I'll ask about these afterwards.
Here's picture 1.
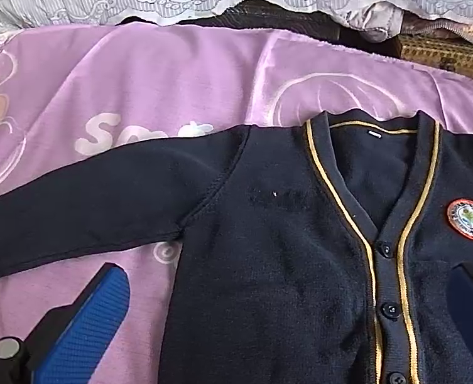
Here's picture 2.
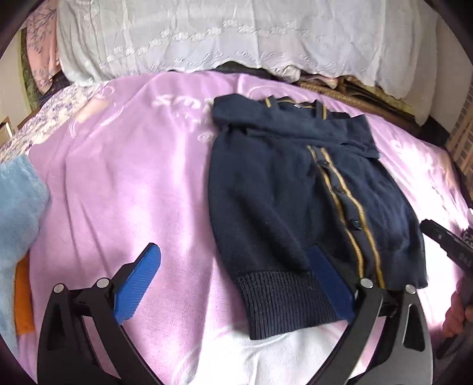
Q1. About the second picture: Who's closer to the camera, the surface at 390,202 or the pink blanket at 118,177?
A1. The pink blanket at 118,177

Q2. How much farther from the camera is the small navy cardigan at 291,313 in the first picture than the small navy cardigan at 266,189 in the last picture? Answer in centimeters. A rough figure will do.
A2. 7 centimeters

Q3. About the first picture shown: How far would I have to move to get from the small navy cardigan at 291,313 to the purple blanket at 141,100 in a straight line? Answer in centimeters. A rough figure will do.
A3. 34 centimeters

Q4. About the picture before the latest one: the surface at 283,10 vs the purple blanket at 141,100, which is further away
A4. The surface at 283,10

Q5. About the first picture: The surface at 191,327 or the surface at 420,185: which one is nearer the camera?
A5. The surface at 191,327

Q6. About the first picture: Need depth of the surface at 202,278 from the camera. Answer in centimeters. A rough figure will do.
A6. 30 centimeters

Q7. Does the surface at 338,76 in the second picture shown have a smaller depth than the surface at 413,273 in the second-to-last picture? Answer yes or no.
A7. No

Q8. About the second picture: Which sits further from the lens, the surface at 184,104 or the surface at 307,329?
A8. The surface at 184,104

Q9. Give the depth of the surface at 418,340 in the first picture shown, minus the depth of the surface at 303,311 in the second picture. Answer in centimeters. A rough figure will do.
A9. 12 centimeters

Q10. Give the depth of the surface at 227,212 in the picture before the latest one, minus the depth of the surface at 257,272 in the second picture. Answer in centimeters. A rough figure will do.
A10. 20 centimeters

